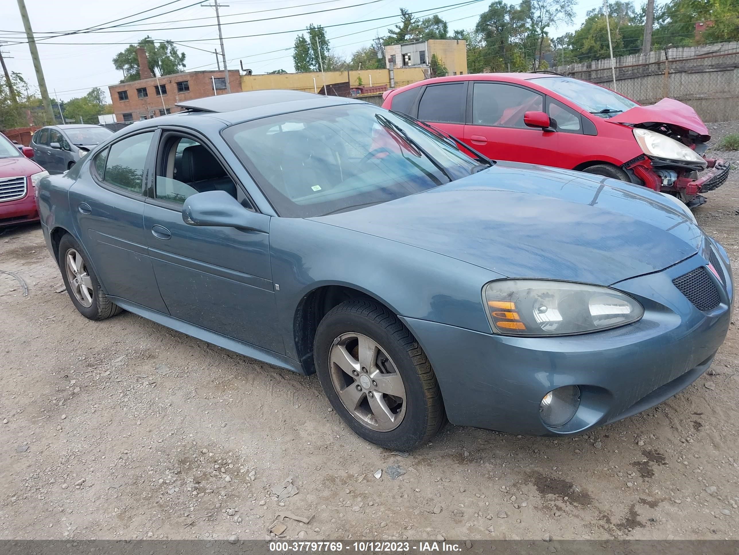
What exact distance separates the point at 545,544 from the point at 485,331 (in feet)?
2.66

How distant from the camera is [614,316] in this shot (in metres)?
2.13

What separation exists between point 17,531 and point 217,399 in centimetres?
116

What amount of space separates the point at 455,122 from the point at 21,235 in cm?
663

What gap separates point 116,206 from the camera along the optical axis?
371cm

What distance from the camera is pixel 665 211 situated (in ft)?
9.15

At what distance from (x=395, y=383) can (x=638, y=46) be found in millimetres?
59526

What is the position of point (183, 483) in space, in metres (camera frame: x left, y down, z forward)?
(0.87, 0.97, 2.63)

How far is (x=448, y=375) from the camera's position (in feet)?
7.39

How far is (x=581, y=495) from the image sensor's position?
7.52ft

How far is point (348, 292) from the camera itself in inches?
103

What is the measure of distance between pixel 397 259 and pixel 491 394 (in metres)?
0.66

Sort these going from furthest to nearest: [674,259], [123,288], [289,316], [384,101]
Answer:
[384,101] → [123,288] → [289,316] → [674,259]

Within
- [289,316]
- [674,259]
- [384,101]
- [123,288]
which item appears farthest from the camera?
[384,101]

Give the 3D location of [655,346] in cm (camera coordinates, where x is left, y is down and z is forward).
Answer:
(-107, 26, 211)

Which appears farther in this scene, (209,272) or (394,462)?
(209,272)

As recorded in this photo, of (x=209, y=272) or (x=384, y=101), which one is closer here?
(x=209, y=272)

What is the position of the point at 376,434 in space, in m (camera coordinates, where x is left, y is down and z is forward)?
(-0.03, 0.74, 2.67)

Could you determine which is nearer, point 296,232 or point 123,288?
point 296,232

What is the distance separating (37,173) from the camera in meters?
8.69

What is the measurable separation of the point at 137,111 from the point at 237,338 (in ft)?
235

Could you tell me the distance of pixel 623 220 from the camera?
8.41ft

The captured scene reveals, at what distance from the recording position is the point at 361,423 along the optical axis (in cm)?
274
